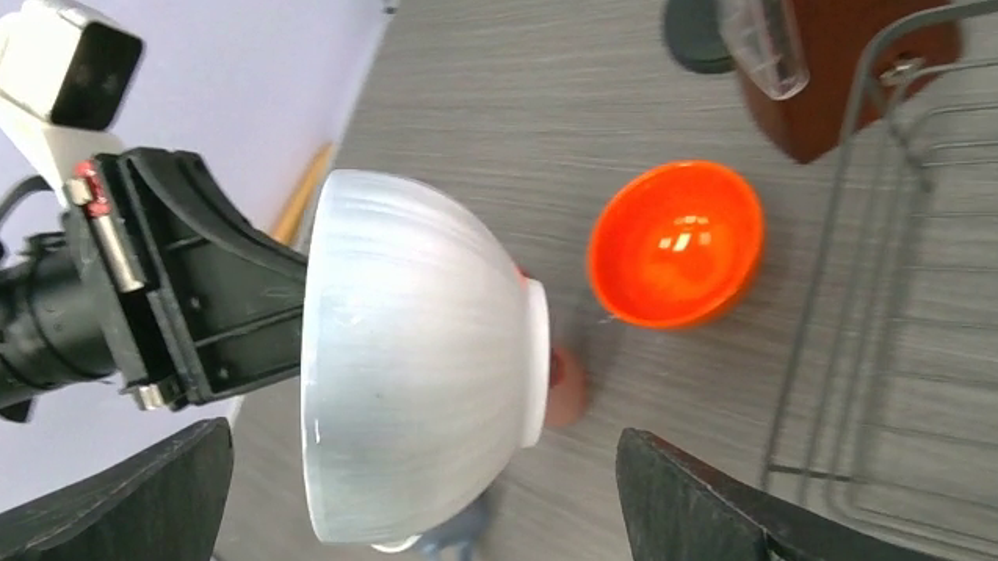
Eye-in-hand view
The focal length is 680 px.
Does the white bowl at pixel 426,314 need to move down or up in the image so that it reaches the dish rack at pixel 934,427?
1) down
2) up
1)
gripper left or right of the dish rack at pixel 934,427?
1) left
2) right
1)
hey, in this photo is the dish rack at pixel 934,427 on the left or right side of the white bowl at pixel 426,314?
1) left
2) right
2)
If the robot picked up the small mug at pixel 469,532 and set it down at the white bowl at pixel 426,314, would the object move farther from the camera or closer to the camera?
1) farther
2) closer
2)
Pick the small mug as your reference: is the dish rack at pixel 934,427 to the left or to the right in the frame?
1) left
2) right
2)
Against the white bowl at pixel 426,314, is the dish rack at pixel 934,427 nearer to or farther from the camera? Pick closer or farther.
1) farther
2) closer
1)
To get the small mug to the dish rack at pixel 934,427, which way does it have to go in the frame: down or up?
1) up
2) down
1)
